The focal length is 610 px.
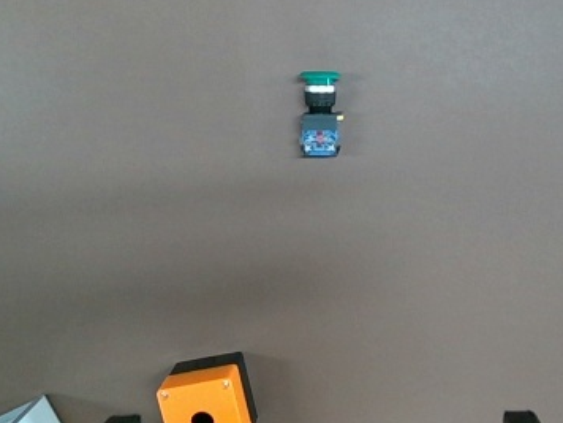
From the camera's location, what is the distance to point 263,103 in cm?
59.5

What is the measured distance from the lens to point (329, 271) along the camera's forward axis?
0.62 metres

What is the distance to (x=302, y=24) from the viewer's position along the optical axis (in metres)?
0.58

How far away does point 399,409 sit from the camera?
2.087 feet

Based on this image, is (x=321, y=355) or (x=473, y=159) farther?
(x=321, y=355)

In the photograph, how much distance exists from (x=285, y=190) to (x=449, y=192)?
162 millimetres

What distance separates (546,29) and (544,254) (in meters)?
0.22

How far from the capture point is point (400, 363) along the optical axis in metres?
0.63

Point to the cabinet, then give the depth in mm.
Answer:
[204,414], 602 mm

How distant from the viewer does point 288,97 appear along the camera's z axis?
1.940 ft

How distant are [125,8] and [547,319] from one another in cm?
51.5

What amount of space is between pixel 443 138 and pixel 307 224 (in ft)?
0.52

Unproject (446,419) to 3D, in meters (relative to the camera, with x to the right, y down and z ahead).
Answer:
(0.175, 0.219, 0.632)

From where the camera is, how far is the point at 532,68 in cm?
55.6

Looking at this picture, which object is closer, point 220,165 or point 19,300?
point 220,165

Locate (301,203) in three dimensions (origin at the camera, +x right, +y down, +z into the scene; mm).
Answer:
(21, -8, 609)

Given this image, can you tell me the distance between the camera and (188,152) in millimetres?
613

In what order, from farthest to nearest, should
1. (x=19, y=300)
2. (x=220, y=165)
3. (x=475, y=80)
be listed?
(x=19, y=300) > (x=220, y=165) > (x=475, y=80)
